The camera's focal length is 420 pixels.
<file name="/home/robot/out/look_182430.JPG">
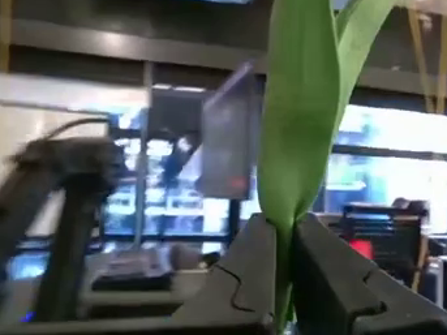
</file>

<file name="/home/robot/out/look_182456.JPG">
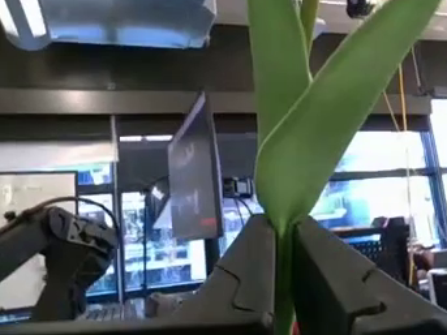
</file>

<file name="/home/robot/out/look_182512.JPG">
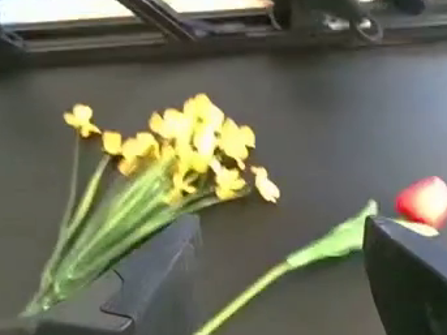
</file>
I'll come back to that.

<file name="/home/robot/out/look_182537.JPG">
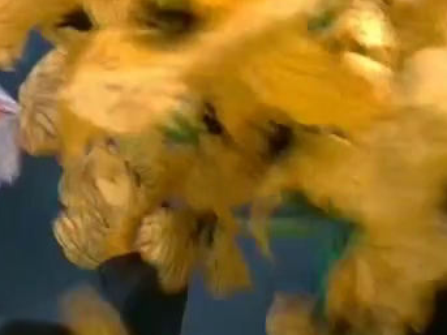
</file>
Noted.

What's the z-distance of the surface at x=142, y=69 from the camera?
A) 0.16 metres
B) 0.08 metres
B)
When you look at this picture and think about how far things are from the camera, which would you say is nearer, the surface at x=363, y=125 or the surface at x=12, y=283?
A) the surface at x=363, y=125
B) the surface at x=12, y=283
A)
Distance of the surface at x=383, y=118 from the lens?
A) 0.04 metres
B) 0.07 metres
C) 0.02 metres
B)
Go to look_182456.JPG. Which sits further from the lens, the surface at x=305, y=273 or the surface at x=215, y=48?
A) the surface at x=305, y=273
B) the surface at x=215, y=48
B)
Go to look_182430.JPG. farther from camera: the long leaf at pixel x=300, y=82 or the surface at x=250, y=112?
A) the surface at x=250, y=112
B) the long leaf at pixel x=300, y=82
A)
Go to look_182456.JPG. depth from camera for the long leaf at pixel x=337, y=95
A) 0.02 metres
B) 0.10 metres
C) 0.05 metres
B)
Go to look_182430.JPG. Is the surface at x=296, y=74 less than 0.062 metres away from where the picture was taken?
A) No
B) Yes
A)
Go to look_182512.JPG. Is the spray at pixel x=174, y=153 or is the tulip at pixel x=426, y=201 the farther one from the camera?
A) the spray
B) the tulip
A)
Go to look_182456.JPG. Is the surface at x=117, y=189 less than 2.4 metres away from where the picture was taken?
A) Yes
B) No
B)
